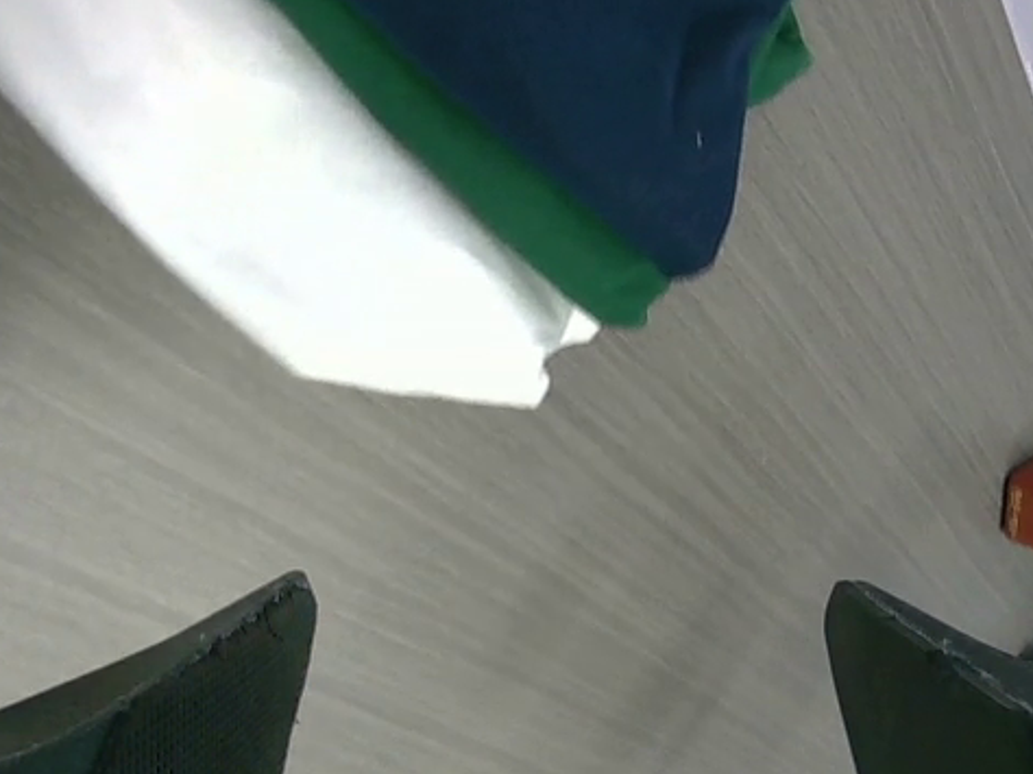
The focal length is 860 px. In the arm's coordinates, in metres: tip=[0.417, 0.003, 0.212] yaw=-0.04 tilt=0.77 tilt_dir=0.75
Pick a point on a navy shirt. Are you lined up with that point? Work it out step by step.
Navy shirt: pixel (574, 73)
Going straight down, the gripper lands at: (266, 381)
Error right in the image ≈ 0.070 m
Error up in the image ≈ 0.095 m
Image right, in the arm's axes = (cos(yaw), sin(yaw)) = (cos(-0.04), sin(-0.04)) = (0.999, -0.040)
Image up, in the arm's axes = (-sin(yaw), cos(yaw)) = (0.040, 0.999)
Move = error right * image right + error up * image up = 0.070 * (0.999, -0.040) + 0.095 * (0.040, 0.999) = (0.074, 0.092) m
New position = tip + move = (0.417, 0.003) + (0.074, 0.092) = (0.491, 0.095) m
Length of the move = sqrt(0.074^2 + 0.092^2) = 0.118 m
Lined up (within 0.02 m)? 0.118 >= 0.02, so no
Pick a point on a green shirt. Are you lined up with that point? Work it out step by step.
Green shirt: pixel (591, 264)
Going straight down, the gripper lands at: (266, 381)
Error right in the image ≈ 0.089 m
Error up in the image ≈ 0.041 m
Image right, in the arm's axes = (cos(yaw), sin(yaw)) = (cos(-0.04), sin(-0.04)) = (0.999, -0.040)
Image up, in the arm's axes = (-sin(yaw), cos(yaw)) = (0.040, 0.999)
Move = error right * image right + error up * image up = 0.089 * (0.999, -0.040) + 0.041 * (0.040, 0.999) = (0.091, 0.037) m
New position = tip + move = (0.417, 0.003) + (0.091, 0.037) = (0.508, 0.040) m
Length of the move = sqrt(0.091^2 + 0.037^2) = 0.098 m
Lined up (within 0.02 m)? 0.098 >= 0.02, so no
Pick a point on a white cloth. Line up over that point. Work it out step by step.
White cloth: pixel (269, 203)
Going straight down, the gripper lands at: (266, 381)
Error right in the image ≈ -0.003 m
Error up in the image ≈ 0.061 m
Image right, in the arm's axes = (cos(yaw), sin(yaw)) = (cos(-0.04), sin(-0.04)) = (0.999, -0.040)
Image up, in the arm's axes = (-sin(yaw), cos(yaw)) = (0.040, 0.999)
Move = error right * image right + error up * image up = -0.003 * (0.999, -0.040) + 0.061 * (0.040, 0.999) = (-0.001, 0.061) m
New position = tip + move = (0.417, 0.003) + (-0.001, 0.061) = (0.416, 0.064) m
Length of the move = sqrt((-0.001)^2 + 0.061^2) = 0.061 m
Lined up before the move (within 0.02 m)? 0.061 >= 0.02, so no
